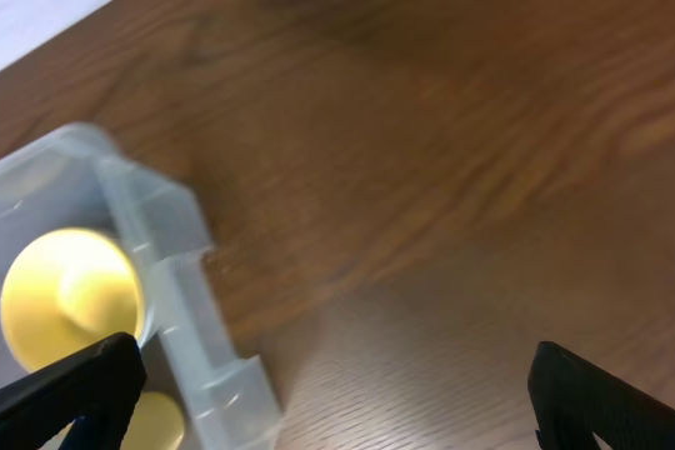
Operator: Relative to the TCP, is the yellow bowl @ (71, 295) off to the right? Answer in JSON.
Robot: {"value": false}
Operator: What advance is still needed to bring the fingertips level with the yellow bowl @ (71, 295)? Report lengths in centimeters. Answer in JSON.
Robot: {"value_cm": 22.0}
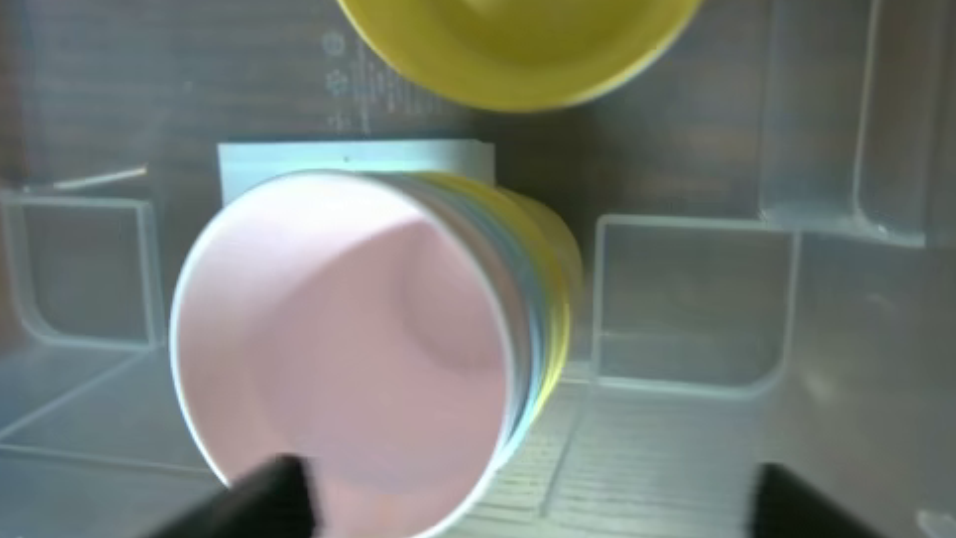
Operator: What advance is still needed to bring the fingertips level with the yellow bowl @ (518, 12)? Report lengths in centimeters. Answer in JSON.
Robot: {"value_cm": 17.1}
